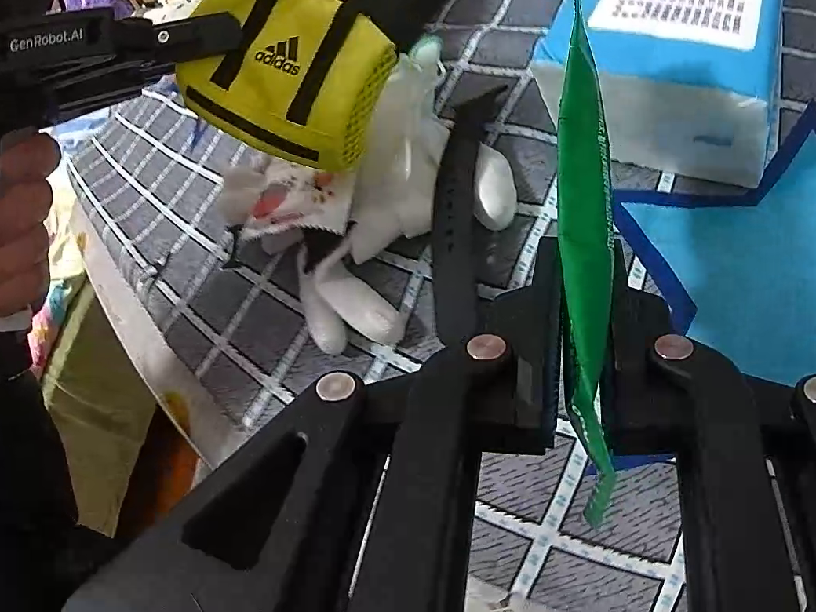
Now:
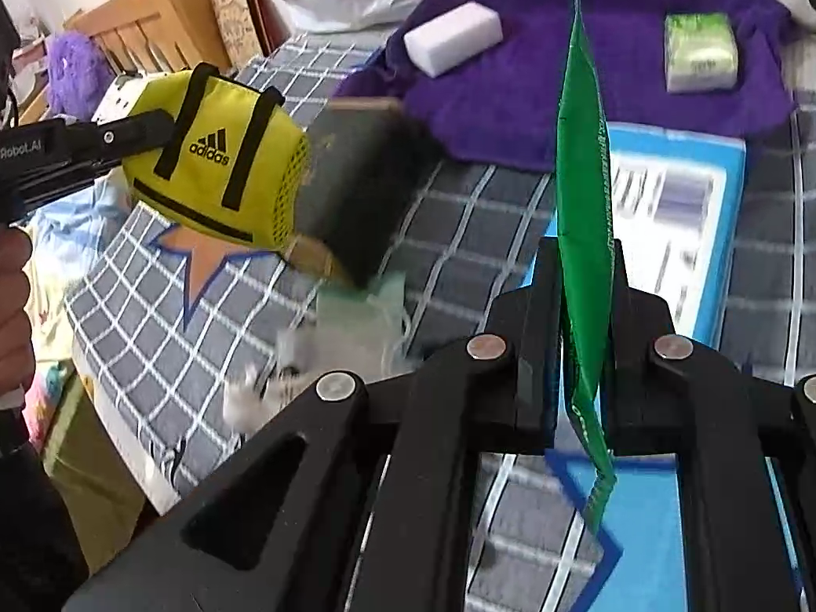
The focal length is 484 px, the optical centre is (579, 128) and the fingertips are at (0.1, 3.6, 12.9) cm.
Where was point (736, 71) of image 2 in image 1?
out of view
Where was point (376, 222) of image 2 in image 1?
[413, 3]
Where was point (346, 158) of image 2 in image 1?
out of view
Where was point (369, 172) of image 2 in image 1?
out of view
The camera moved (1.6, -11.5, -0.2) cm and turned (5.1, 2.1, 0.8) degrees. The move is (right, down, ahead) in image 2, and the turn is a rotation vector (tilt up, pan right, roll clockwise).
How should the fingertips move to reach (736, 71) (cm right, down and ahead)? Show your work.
Same point in image 1: out of view, so can't triangulate
Depth ≈ 34.5 cm
Right of the camera ≈ 11.6 cm
Down from the camera ≈ -4.2 cm
From the fingertips = (right, down, depth) - fingertips = (11.6, -4.2, 34.5) - (0.1, 3.6, 12.9) = (11.5, -7.8, 21.6) cm
If I closed now, would that point be between the fingertips? no
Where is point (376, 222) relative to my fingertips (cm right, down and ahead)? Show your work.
Same point in image 1: (413, 3)
Lens distortion: too large to triangulate
Depth ≈ 29.3 cm
Right of the camera ≈ -13.3 cm
Down from the camera ≈ 6.1 cm
From the fingertips = (right, down, depth) - fingertips = (-13.3, 6.1, 29.3) - (0.1, 3.6, 12.9) = (-13.4, 2.5, 16.4) cm
If I closed now, would that point be between the fingertips? no
